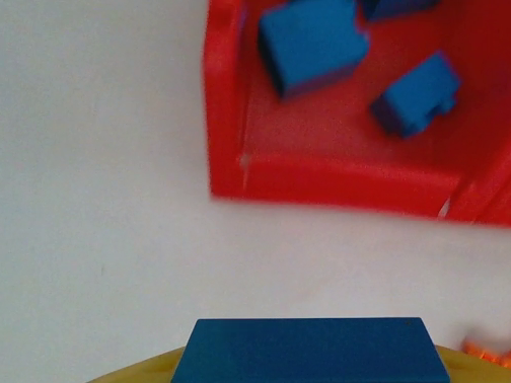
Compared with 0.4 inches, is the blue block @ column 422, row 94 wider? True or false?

true

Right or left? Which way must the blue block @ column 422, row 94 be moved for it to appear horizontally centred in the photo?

left

